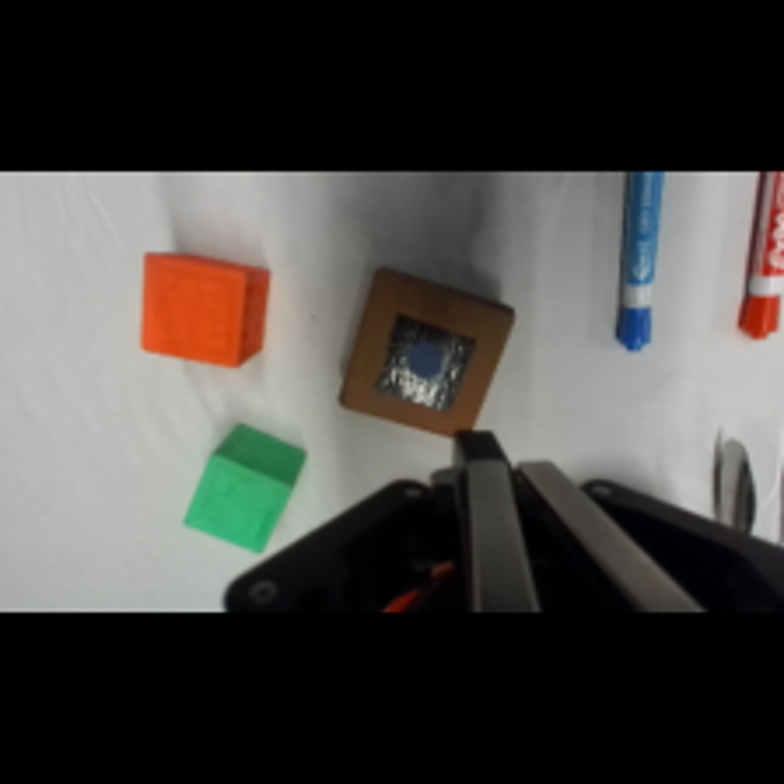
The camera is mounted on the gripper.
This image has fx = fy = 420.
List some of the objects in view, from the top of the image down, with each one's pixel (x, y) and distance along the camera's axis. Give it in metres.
1. blue marker: [645, 190]; 0.260 m
2. orange cube: [201, 309]; 0.242 m
3. brown square block: [425, 355]; 0.264 m
4. silver metal object: [439, 386]; 0.270 m
5. silver metal object: [733, 477]; 0.324 m
6. green cube: [246, 484]; 0.273 m

